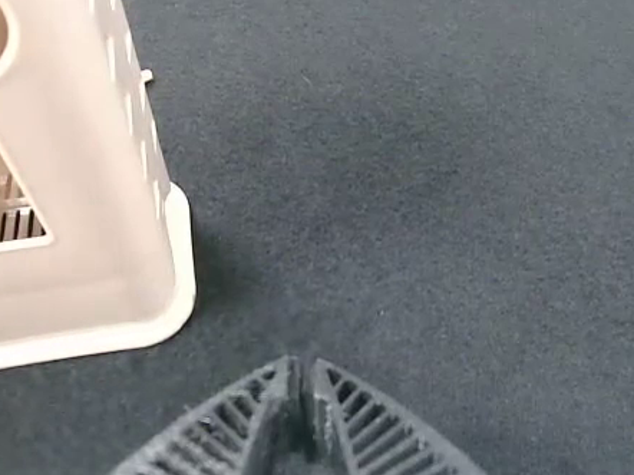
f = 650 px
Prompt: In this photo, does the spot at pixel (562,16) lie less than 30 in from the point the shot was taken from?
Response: yes

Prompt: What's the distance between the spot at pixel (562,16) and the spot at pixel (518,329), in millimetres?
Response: That's roughly 171 mm.

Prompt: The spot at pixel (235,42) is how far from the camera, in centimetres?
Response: Close to 29.8 cm.

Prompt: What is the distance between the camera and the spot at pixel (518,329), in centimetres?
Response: Looks like 20.8 cm.

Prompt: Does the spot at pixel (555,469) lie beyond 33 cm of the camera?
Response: no

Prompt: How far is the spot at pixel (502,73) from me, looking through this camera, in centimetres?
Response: The spot at pixel (502,73) sits about 28.3 cm away.

